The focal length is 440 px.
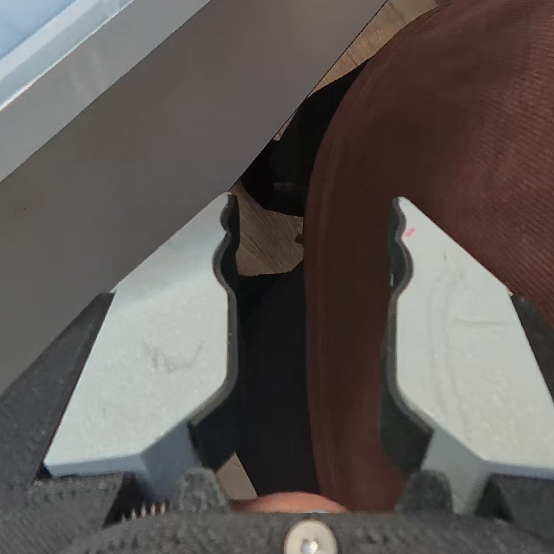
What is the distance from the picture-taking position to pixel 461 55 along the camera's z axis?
0.21 metres

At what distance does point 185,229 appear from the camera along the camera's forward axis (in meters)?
0.12

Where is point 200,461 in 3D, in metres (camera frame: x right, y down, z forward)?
(-0.012, 0.029, 0.075)

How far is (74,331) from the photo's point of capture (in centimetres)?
8.8

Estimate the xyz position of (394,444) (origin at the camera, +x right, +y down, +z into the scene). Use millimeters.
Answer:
(21, 28, 77)

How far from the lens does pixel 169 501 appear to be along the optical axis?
73mm

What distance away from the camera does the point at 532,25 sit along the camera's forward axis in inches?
7.11

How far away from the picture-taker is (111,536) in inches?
2.19

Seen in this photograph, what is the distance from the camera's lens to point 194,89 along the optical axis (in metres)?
0.23

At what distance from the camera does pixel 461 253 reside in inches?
3.98

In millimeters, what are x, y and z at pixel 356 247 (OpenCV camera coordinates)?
(42, -16, 221)

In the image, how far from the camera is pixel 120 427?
7.1cm
